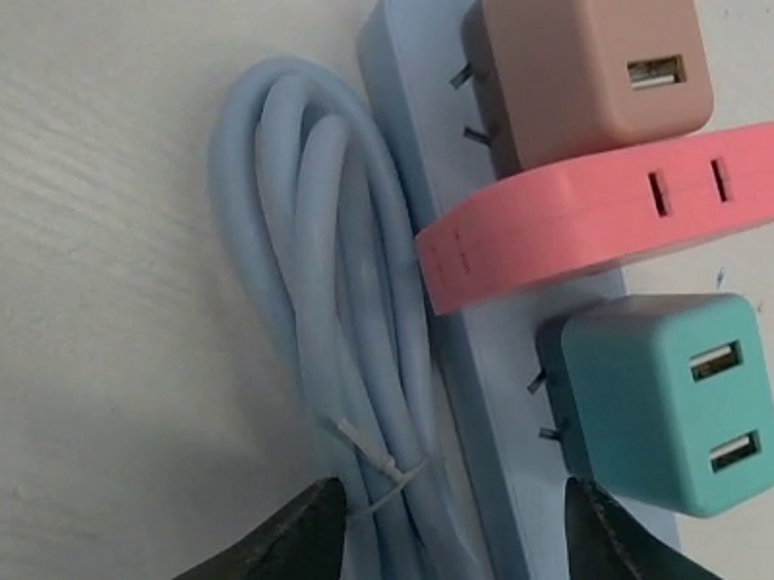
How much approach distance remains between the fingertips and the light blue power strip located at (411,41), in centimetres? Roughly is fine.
8 cm in the pointing direction.
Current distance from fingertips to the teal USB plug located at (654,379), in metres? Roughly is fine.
0.04 m.
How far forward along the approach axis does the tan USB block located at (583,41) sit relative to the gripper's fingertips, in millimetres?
45 mm.
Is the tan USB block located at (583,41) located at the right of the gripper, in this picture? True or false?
True.
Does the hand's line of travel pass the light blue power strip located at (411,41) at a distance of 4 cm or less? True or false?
False.
